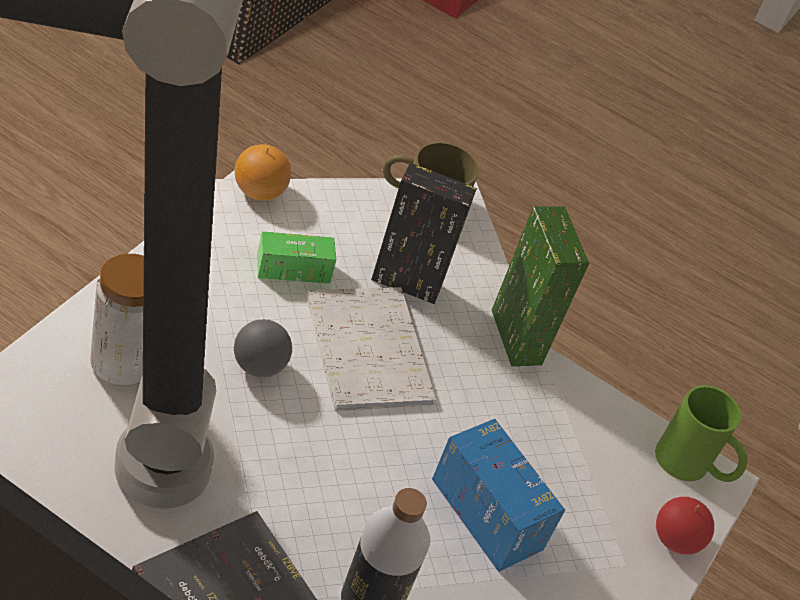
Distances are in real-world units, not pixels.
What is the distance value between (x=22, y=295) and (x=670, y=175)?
166.3 centimetres

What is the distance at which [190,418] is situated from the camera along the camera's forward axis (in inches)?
52.83

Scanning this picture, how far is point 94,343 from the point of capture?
1.482 metres

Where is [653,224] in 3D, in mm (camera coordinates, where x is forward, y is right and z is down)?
(3345, 623, -186)

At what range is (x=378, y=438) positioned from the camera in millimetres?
1542

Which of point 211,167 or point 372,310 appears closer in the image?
point 211,167

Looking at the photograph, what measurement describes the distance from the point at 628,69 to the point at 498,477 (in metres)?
2.529

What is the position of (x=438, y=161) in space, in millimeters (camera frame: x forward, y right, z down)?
(1820, 52, -185)

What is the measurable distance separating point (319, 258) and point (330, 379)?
0.165 meters

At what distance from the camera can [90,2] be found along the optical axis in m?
1.020

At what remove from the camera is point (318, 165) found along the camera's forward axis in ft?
10.560

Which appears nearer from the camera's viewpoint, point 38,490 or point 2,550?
point 2,550

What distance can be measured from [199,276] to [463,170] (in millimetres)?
679

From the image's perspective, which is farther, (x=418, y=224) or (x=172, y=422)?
(x=418, y=224)

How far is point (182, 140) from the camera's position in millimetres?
1079

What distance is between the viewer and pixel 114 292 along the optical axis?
140.8 cm

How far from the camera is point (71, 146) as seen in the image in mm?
3078
